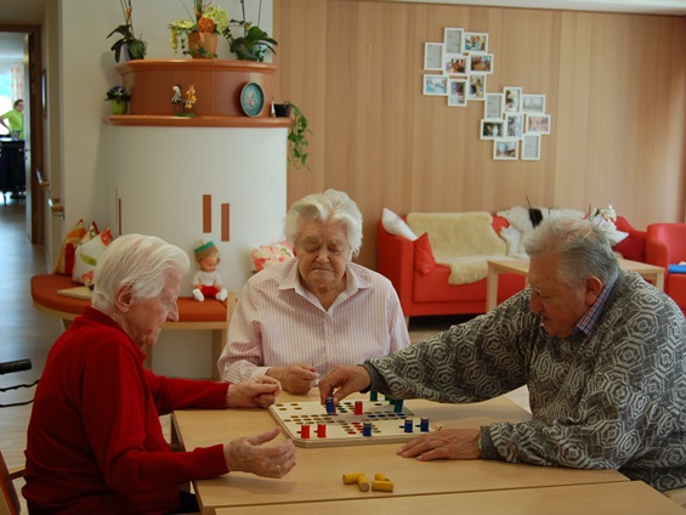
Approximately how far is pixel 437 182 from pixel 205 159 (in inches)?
127

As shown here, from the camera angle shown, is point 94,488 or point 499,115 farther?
point 499,115

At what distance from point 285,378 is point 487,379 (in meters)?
0.57

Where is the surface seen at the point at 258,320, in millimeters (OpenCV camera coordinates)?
(-264, 194, 3112)

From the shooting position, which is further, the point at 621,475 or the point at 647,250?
the point at 647,250

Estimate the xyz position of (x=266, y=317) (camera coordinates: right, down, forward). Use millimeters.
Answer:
(-238, 187, 3124)

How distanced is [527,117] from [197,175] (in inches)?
153

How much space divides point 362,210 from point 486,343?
554cm

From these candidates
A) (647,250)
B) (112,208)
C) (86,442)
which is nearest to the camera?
(86,442)

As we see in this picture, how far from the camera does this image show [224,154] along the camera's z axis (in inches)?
225

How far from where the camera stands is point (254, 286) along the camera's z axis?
3204 mm

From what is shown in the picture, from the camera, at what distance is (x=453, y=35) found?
832 cm

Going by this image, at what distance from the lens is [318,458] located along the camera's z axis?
2293 mm

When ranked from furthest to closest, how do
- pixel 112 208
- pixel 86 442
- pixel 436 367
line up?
pixel 112 208 → pixel 436 367 → pixel 86 442

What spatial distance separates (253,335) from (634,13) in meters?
6.85

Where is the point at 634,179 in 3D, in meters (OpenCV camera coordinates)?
(2.64, -0.71, 9.12)

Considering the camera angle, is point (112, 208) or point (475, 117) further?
point (475, 117)

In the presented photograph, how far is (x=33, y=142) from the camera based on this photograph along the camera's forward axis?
11.1 meters

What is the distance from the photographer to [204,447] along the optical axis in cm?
226

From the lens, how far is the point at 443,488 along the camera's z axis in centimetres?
212

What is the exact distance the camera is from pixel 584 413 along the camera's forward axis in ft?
7.55

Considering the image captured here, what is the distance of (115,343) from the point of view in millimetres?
2204

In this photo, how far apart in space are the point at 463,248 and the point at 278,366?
17.3 ft
